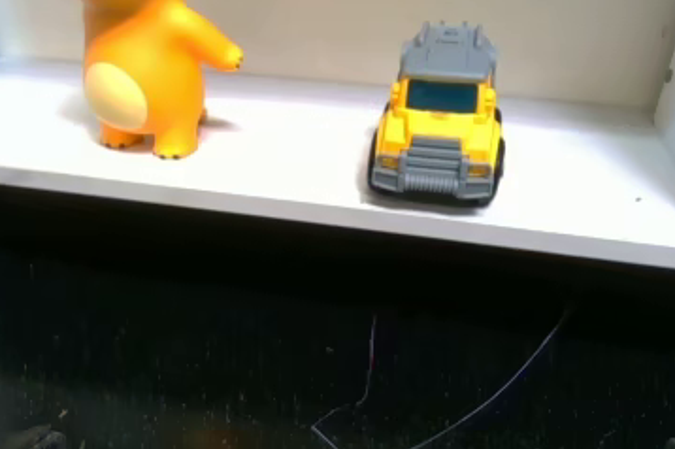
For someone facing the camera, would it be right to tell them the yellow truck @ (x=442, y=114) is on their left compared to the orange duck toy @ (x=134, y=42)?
yes

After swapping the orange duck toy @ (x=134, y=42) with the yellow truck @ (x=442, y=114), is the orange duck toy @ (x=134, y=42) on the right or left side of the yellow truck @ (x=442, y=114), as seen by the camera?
right

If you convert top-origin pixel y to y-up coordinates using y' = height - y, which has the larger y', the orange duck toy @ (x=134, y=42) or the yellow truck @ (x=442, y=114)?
the orange duck toy

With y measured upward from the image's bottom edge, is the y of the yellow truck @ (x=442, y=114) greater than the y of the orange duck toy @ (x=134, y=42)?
no

